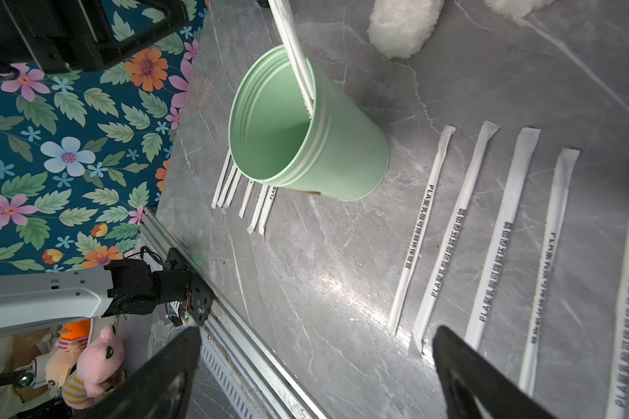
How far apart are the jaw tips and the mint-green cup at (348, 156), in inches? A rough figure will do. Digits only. 6
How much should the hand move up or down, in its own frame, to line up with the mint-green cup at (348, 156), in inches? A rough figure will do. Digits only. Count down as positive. -1
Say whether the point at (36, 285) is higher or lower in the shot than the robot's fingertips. higher
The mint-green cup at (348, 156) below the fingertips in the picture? no
